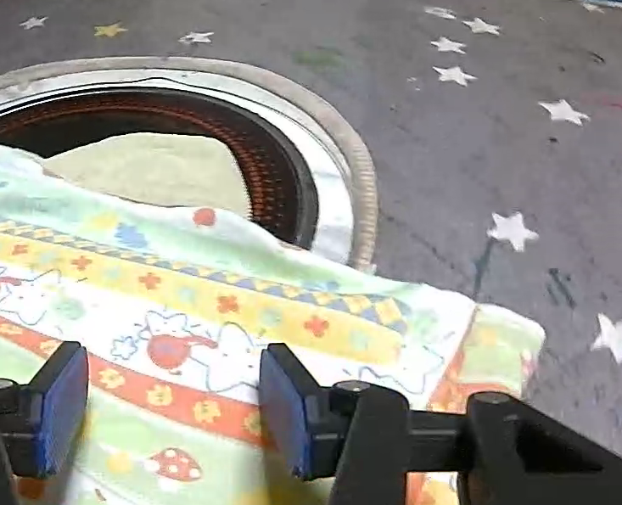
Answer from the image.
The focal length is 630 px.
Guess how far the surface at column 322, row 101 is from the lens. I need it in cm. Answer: 34.7 centimeters
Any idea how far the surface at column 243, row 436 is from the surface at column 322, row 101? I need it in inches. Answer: 8.8 inches
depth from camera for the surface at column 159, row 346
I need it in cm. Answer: 19.0 centimeters
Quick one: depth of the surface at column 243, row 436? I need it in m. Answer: 0.172 meters
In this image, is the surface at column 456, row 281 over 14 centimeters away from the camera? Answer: yep
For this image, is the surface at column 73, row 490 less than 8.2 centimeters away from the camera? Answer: nope
